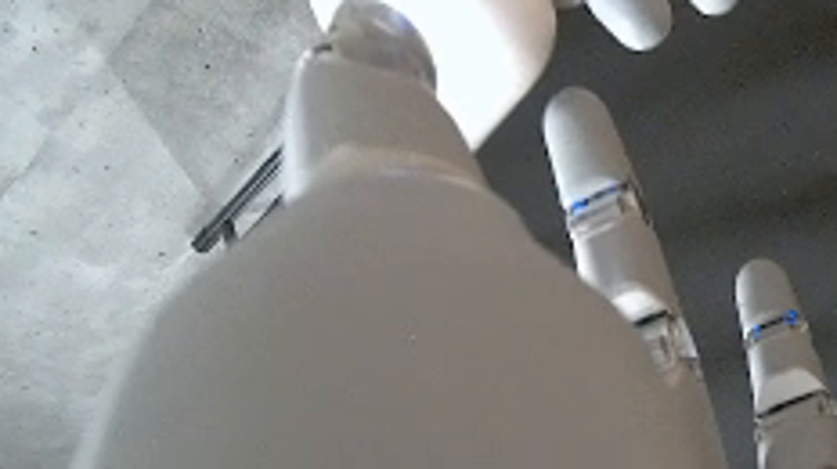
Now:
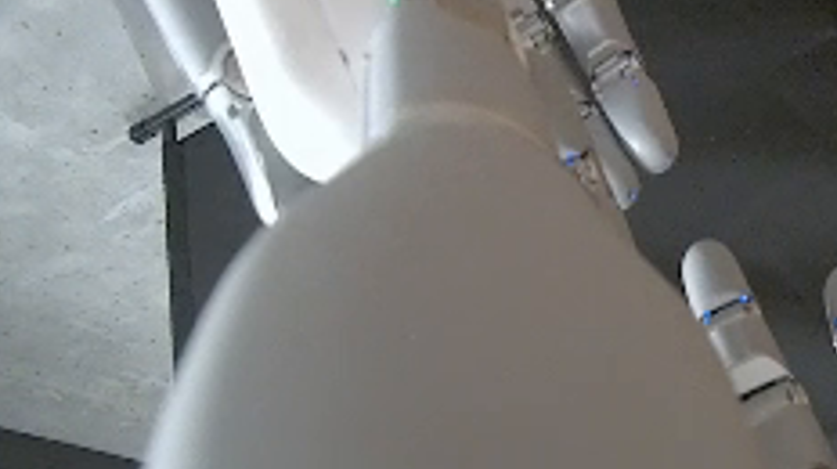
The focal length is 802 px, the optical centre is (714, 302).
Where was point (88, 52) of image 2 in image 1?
[137, 178]
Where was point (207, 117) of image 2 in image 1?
[260, 207]
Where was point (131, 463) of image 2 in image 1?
out of view
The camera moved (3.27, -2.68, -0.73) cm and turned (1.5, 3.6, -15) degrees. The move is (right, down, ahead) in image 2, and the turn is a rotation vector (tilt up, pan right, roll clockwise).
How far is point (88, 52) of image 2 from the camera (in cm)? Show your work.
Match in image 1: (137, 178)
Lens distortion: small, but non-square pixels can throw off triangulation
Estimated depth ≈ 90.4 cm
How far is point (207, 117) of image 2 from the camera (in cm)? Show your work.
Match in image 1: (260, 207)
Lens distortion: small, but non-square pixels can throw off triangulation
Estimated depth ≈ 94.2 cm
